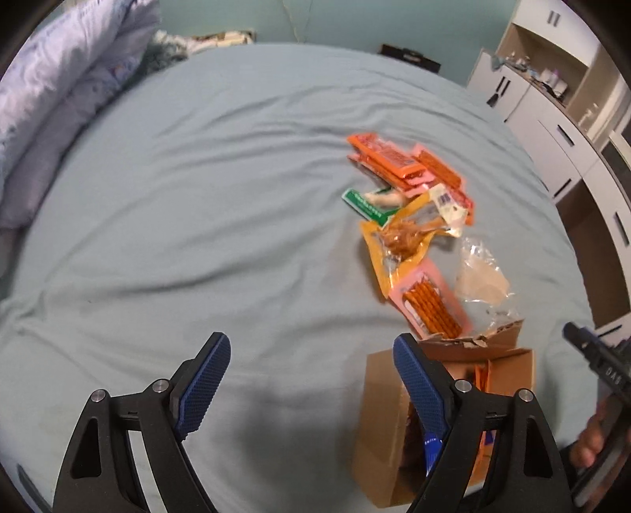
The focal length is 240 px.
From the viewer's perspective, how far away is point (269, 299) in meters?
0.215

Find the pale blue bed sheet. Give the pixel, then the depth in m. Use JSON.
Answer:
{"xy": [197, 205], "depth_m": 0.247}

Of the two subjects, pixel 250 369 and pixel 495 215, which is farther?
pixel 495 215

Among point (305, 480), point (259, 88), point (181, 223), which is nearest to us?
point (305, 480)

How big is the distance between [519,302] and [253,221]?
37.1 centimetres

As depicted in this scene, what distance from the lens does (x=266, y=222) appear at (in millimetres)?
247

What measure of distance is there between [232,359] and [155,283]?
10.7 centimetres

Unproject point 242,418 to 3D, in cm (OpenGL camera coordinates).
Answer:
(-5.6, -12.1, -16.9)

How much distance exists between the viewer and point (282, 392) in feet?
0.600

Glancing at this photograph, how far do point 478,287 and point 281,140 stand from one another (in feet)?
0.996

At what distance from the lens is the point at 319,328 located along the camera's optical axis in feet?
0.690

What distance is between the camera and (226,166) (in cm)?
27.6

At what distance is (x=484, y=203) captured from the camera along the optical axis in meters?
0.320

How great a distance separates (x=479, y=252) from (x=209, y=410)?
272 mm

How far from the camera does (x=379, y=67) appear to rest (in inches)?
20.88

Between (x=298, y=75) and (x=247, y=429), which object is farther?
(x=298, y=75)

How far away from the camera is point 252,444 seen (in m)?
0.160

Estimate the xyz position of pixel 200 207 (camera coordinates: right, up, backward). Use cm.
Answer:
(-12.4, 7.0, -24.6)
